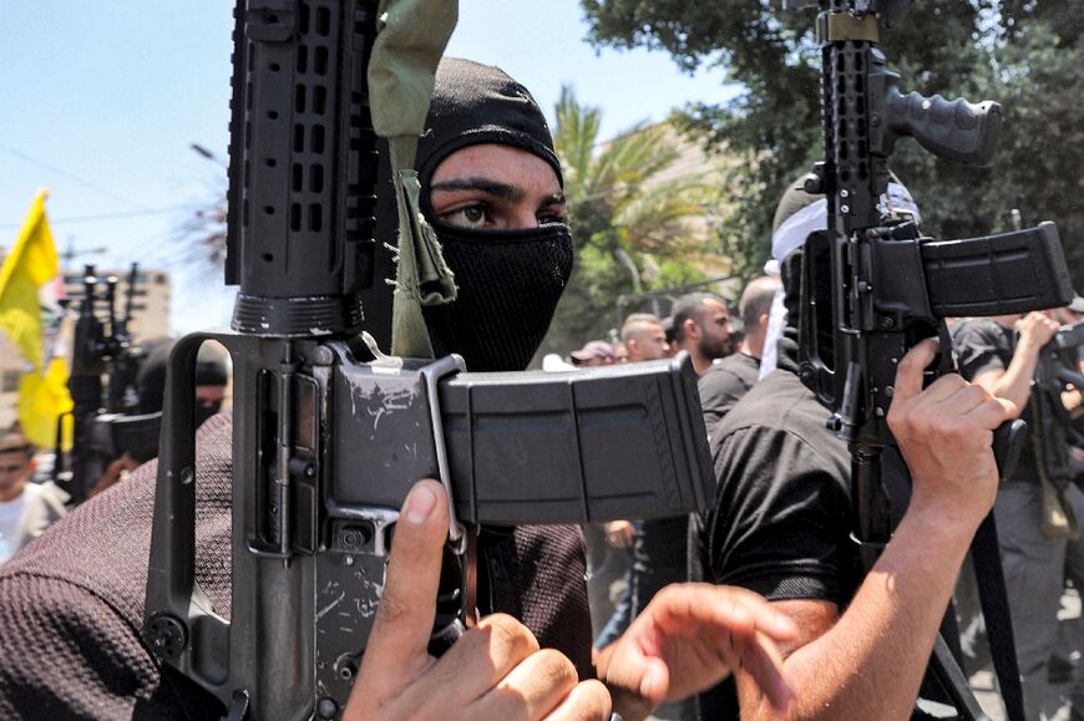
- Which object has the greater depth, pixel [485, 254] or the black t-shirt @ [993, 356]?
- the black t-shirt @ [993, 356]
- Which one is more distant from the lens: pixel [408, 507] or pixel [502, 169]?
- pixel [502, 169]
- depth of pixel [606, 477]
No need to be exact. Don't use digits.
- six feet
